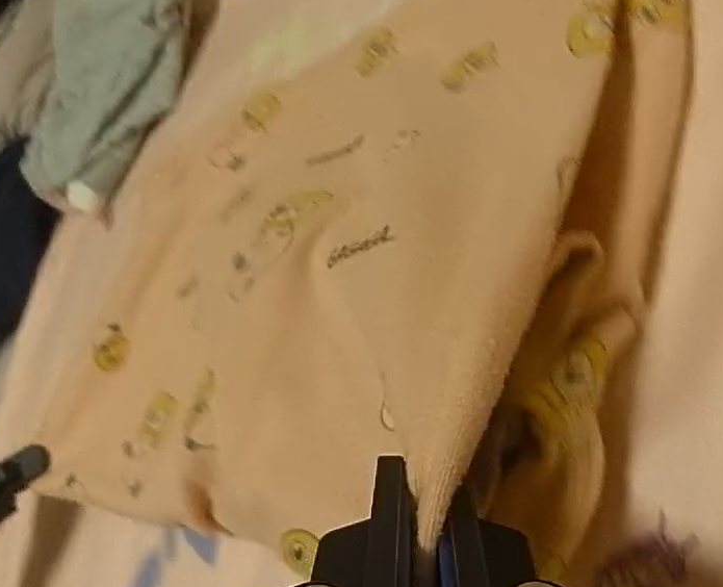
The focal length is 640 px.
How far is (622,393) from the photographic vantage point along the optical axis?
13.4 cm

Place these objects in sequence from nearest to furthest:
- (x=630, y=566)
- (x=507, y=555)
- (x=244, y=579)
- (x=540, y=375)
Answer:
1. (x=507, y=555)
2. (x=630, y=566)
3. (x=540, y=375)
4. (x=244, y=579)

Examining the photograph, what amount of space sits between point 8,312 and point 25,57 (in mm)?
418

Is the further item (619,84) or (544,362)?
(619,84)

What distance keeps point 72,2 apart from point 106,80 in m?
0.145

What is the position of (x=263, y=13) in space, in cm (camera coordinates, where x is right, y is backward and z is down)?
(-8.2, -47.6, -22.5)

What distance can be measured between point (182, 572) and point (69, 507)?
190 millimetres

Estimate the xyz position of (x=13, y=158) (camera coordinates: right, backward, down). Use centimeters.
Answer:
(-43.9, -70.3, -16.9)

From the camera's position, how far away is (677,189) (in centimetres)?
14.2

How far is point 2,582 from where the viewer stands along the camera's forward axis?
1.553 feet

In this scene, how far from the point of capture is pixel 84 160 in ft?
1.966

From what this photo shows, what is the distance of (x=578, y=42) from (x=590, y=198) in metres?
0.048

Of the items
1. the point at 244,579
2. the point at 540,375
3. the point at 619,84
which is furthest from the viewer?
the point at 244,579

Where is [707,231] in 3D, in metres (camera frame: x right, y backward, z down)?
(0.080, -0.132, -0.015)

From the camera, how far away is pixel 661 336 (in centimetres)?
13.2

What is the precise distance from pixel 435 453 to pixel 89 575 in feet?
1.004

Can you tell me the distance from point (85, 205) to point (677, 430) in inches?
23.98

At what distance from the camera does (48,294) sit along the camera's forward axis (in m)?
0.665

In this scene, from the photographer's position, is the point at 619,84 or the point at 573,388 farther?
the point at 619,84

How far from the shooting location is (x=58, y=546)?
0.377 meters

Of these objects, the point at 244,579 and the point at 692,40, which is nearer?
the point at 692,40

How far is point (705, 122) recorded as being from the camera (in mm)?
142

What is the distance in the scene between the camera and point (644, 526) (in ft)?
0.386
